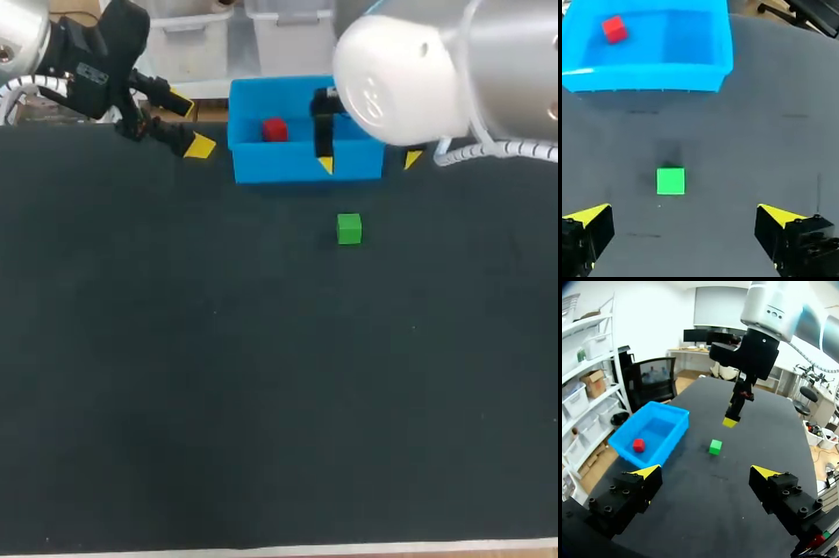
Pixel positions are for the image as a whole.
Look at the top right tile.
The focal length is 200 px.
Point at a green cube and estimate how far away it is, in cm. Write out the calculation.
Location: (670, 180)
Endpoints: (656, 181), (685, 181)
Span in pixels = 685 − 656 = 29 px
True span ≈ 3.2 cm
Depth = focal length × true span / span in pixels = 200 × 3.2 / 29 = 22.1 cm
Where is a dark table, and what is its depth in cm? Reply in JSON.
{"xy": [827, 136], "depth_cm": 26.0}
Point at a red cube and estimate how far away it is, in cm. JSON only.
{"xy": [615, 30], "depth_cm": 23.9}
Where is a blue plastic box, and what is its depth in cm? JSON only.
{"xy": [638, 76], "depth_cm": 21.0}
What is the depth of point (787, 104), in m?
0.264
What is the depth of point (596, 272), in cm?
21.1
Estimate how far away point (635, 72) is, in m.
0.197
